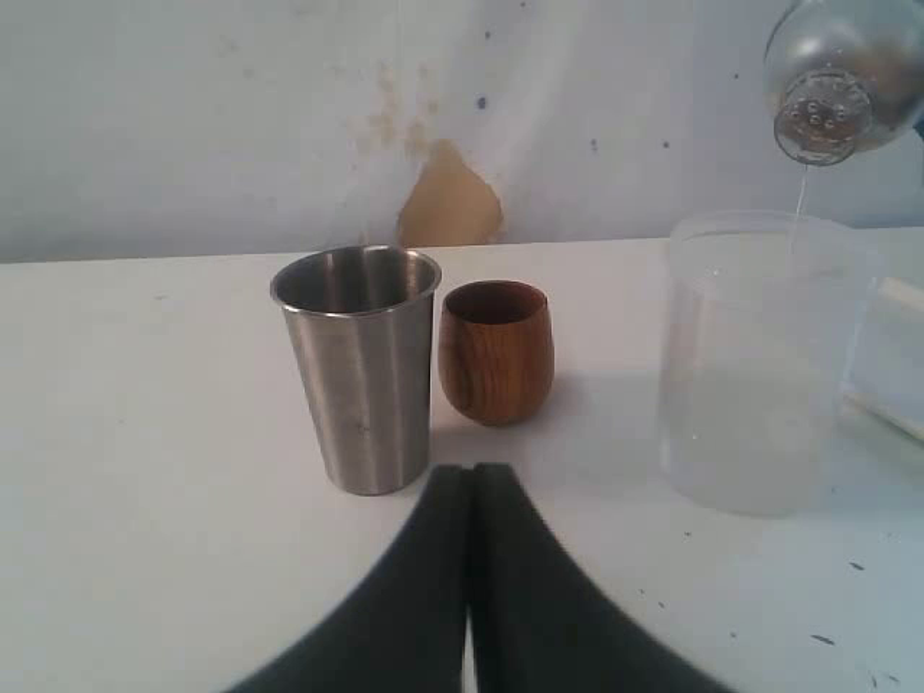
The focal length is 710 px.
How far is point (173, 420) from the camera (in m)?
0.479
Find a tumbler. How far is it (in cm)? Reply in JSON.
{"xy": [361, 368], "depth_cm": 35.0}
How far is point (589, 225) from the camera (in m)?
0.759
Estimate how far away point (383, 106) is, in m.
0.684
